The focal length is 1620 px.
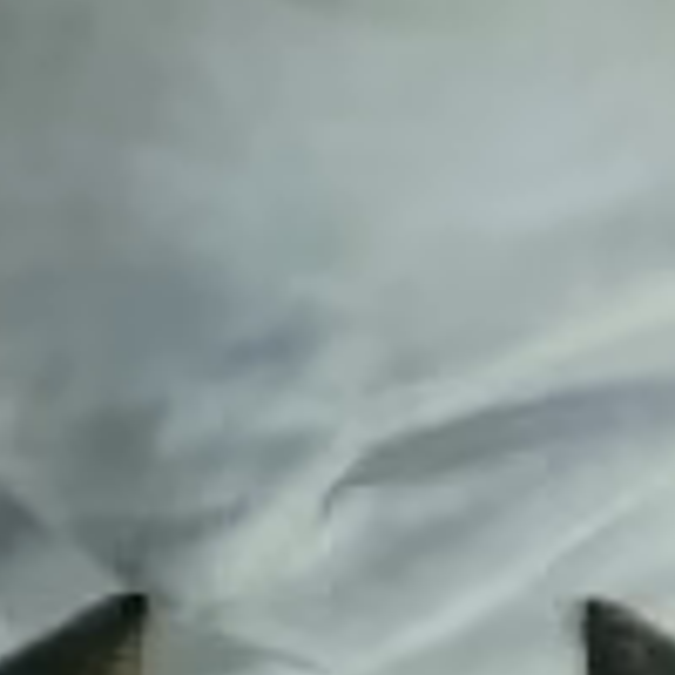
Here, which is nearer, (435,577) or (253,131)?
(253,131)

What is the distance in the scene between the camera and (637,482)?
0.857 feet

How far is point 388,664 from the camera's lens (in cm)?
25.5

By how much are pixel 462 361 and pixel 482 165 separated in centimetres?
3.1

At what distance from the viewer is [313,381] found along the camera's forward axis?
8.32 inches

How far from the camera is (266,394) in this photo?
208mm

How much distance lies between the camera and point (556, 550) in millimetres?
260

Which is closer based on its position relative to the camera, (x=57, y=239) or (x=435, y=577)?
(x=57, y=239)

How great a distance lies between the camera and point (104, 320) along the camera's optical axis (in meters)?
0.189

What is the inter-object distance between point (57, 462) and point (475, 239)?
61mm

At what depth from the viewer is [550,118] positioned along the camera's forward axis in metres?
0.207

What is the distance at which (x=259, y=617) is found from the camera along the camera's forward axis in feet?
0.758

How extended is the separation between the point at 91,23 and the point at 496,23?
2.03 inches

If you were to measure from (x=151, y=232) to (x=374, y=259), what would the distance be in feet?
0.107

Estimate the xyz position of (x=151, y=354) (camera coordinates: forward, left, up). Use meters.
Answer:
(0.196, 0.022, -0.002)

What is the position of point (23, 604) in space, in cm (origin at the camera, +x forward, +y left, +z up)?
(20.7, 4.0, -3.4)

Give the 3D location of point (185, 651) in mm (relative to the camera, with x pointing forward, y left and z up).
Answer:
(227, 21, -44)

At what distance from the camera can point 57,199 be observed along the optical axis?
0.177 meters
